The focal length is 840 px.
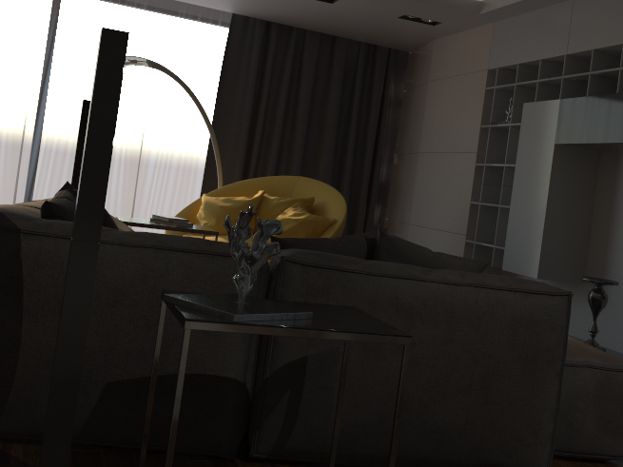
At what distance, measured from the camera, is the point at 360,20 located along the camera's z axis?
7.54 meters

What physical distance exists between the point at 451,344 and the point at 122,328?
1.06 meters

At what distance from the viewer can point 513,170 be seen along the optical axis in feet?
21.2

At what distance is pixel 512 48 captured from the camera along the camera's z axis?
21.3 feet

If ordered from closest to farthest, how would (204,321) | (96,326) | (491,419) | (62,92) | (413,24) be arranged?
(204,321), (96,326), (491,419), (413,24), (62,92)

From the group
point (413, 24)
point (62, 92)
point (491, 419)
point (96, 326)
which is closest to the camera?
point (96, 326)

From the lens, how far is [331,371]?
2746mm

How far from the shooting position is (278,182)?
286 inches

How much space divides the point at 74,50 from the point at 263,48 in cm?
183

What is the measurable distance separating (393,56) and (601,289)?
4.30m

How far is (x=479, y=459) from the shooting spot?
113 inches

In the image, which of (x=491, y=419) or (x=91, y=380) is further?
(x=491, y=419)

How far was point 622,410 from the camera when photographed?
10.6 feet

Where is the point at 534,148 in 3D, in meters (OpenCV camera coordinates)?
(1.64, -0.62, 6.06)

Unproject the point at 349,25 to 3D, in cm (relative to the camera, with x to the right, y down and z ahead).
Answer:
(36, -198, 782)

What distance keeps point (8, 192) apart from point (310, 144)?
2983mm

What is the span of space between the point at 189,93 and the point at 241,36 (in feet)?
4.47

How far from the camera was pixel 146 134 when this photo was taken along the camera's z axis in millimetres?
8346

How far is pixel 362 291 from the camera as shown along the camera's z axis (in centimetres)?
278

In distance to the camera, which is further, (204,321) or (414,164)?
(414,164)

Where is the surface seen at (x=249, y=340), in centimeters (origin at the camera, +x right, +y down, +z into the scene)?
(-20, 34, 276)

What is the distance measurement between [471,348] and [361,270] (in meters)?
0.45

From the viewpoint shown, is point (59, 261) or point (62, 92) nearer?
point (59, 261)
